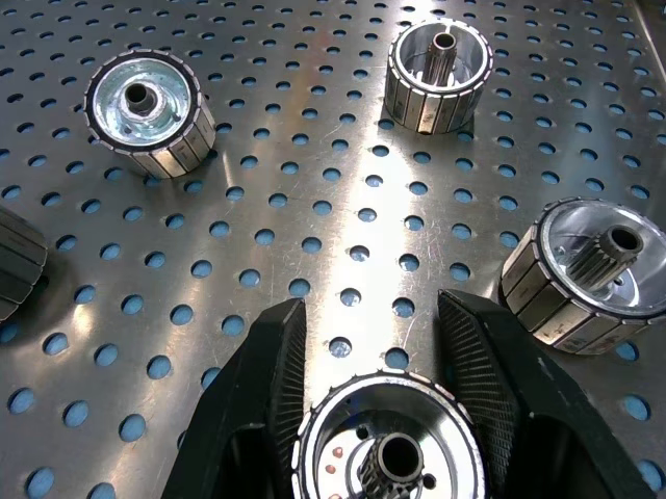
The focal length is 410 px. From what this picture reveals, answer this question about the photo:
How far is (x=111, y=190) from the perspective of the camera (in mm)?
148

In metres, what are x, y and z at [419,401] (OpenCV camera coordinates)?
(0.019, 0.033, 0.090)

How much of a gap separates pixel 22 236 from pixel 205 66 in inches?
4.30

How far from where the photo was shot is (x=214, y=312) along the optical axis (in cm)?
12.2

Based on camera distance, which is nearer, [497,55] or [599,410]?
[599,410]

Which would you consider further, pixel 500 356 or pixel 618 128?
pixel 618 128

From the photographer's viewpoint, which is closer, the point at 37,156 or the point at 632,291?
the point at 632,291

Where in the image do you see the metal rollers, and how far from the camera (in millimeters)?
(387, 451), 78 millimeters

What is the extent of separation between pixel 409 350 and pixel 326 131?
0.09 meters

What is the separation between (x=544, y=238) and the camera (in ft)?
0.34

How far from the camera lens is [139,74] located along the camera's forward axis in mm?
142

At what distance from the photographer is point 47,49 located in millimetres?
192

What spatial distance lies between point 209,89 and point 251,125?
0.03 meters

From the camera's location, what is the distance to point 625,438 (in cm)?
10.6

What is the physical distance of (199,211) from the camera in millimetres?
142

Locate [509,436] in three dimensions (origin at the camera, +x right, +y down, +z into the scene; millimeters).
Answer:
(31, 32, 69)

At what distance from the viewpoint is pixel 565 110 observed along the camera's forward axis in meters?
0.17

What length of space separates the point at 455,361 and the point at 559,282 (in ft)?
0.11
